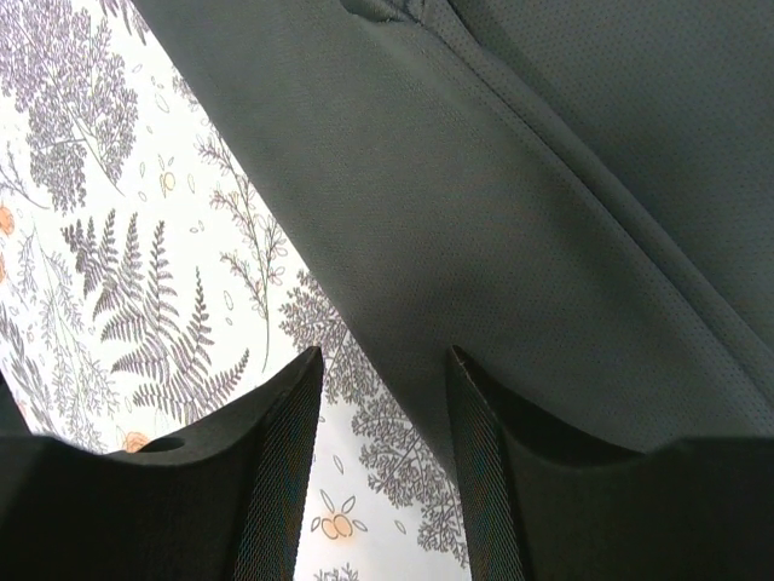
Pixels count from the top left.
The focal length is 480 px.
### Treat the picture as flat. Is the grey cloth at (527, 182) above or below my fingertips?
Above.

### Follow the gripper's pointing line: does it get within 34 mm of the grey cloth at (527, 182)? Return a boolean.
False

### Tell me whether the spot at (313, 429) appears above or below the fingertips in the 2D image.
Below.

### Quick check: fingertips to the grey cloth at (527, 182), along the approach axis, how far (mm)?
24 mm.

